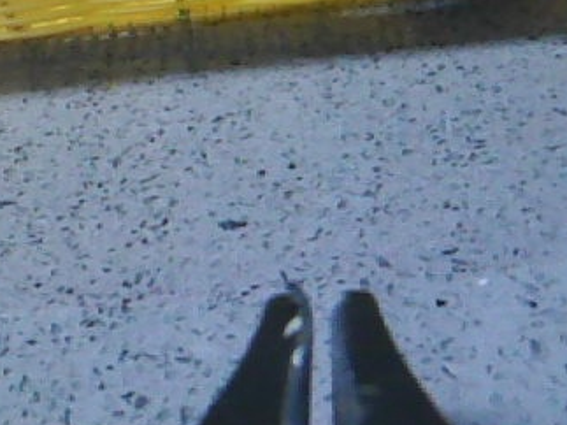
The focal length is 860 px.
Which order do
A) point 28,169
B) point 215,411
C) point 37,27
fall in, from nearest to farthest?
point 215,411
point 28,169
point 37,27

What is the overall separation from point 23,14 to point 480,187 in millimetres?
130

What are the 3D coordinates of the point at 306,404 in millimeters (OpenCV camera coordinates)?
(2, 19, 90)

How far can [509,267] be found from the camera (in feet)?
0.580

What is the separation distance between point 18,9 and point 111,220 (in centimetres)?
7.3

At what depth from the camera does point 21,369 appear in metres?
0.170

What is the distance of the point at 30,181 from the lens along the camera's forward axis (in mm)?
208

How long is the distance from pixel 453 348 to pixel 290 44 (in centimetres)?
11.1

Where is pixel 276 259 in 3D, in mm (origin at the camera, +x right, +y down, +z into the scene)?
(-1, 10, 184)

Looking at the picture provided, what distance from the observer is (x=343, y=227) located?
0.189 meters

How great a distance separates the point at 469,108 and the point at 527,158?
23 millimetres

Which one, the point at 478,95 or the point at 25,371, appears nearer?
the point at 25,371

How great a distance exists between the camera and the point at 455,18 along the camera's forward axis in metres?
0.245

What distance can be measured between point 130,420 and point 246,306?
31mm

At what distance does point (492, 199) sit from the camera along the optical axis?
0.191 metres

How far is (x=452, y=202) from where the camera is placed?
19.1 centimetres

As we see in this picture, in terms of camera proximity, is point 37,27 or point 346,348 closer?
point 346,348

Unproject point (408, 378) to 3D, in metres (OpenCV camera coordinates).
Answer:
(0.013, 0.017, 0.092)

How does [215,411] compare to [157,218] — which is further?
[157,218]

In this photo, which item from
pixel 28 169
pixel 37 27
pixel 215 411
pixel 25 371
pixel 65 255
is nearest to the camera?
pixel 215 411

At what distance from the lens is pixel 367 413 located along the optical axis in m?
0.086

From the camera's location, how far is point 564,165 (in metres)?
0.197
